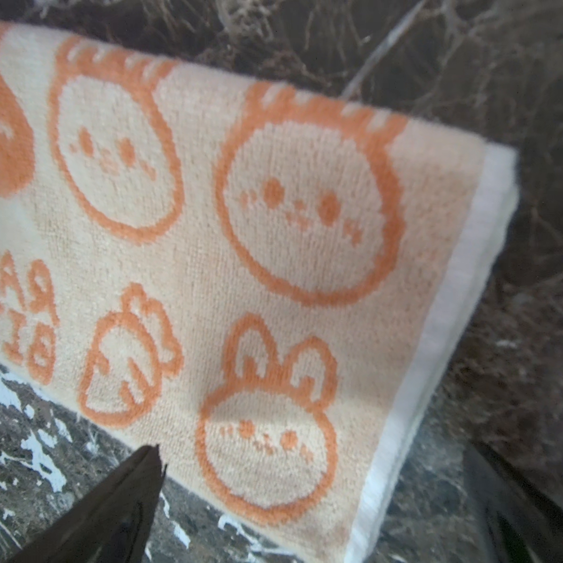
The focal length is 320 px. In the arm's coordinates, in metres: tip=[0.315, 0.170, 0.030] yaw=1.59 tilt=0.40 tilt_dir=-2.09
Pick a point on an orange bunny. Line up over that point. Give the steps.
Orange bunny: at (264, 435)
Going straight down, the gripper lands at: (310, 456)
Gap right in the picture ≈ -0.016 m
Gap up in the picture ≈ 0.002 m
Picture right, in the arm's axes = (cos(yaw), sin(yaw)) = (cos(1.59), sin(1.59)) = (-0.019, 1.000)
Picture up, in the arm's axes = (-sin(yaw), cos(yaw)) = (-1.000, -0.019)
Move = gap right × picture right + gap up × picture up = -0.016 × (-0.019, 1.000) + 0.002 × (-1.000, -0.019) = (-0.002, -0.016) m
New position = tip + move = (0.315, 0.170) + (-0.002, -0.016) = (0.313, 0.154) m
Distance to move = √((-0.002)² + (-0.016)²) = 0.016 m
Already lined up (within 0.02 m)? 0.016 < 0.02, so yes
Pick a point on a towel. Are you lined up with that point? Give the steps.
Towel: at (217, 247)
Going straight down, the gripper lands at: (310, 456)
Gap right in the picture ≈ -0.027 m
Gap up in the picture ≈ 0.059 m
Picture right, in the arm's axes = (cos(yaw), sin(yaw)) = (cos(1.59), sin(1.59)) = (-0.019, 1.000)
Picture up, in the arm's axes = (-sin(yaw), cos(yaw)) = (-1.000, -0.019)
Move = gap right × picture right + gap up × picture up = -0.027 × (-0.019, 1.000) + 0.059 × (-1.000, -0.019) = (-0.058, -0.028) m
New position = tip + move = (0.315, 0.170) + (-0.058, -0.028) = (0.257, 0.142) m
Distance to move = √((-0.058)² + (-0.028)²) = 0.064 m
Lined up (within 0.02 m)? 0.064 ≥ 0.02, so no
